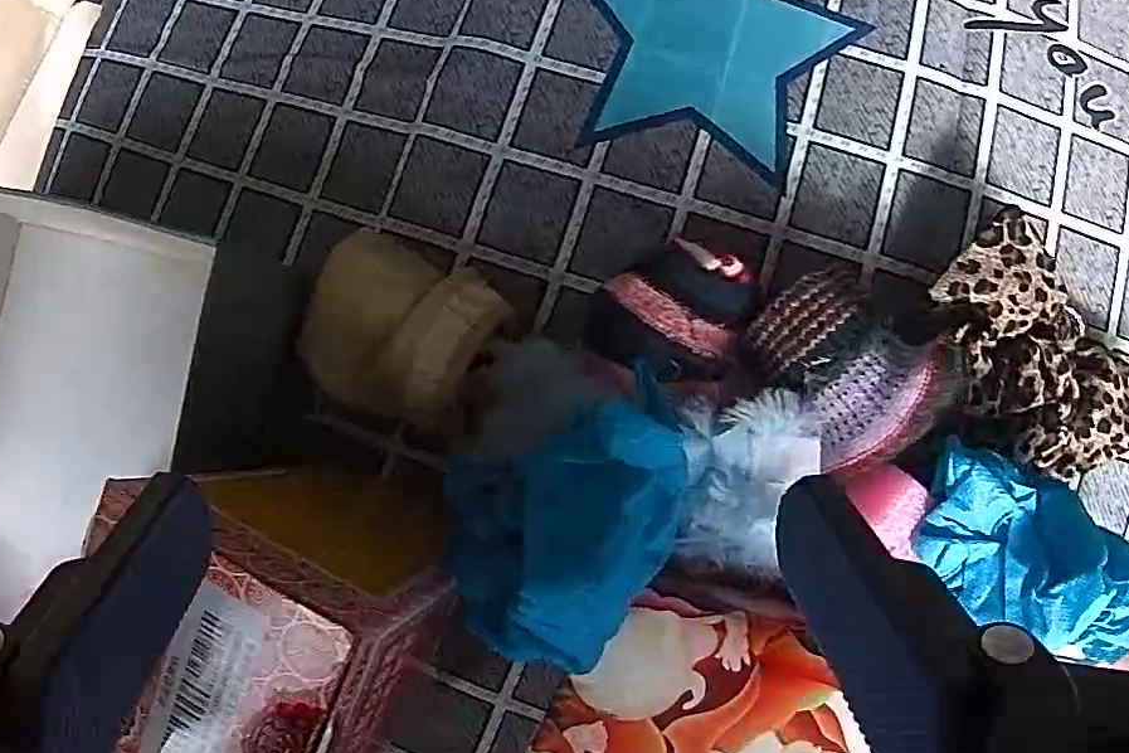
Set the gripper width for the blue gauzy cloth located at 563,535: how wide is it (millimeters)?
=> 68 millimeters.
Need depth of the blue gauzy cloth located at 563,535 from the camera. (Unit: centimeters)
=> 19.4 centimeters.
